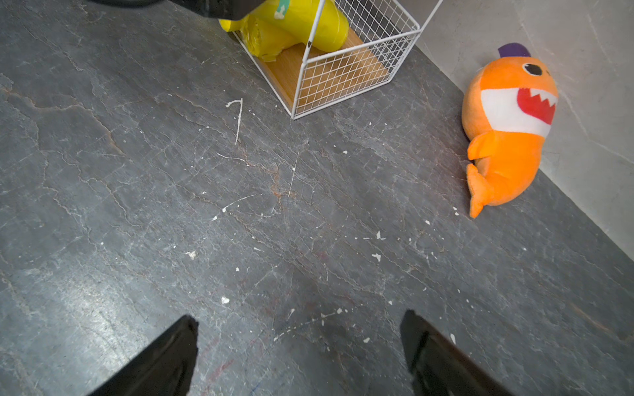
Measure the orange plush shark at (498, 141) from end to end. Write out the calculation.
Actual size ~ 23.0 cm
Edges: (478, 214), (525, 48)
Size in the image = sqrt((525 - 478)**2 + (214 - 48)**2) = 173 px
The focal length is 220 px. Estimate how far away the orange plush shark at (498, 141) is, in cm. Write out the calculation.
Depth = focal length * actual size / size in the image = 220 * 23.0 / 173 = 29.2 cm
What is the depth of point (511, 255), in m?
0.301
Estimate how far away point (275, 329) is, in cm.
20.7
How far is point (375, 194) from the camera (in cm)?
28.7
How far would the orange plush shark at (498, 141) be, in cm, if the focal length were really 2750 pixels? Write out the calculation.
Depth = focal length * actual size / size in the image = 2750 * 23.0 / 173 = 365.6 cm
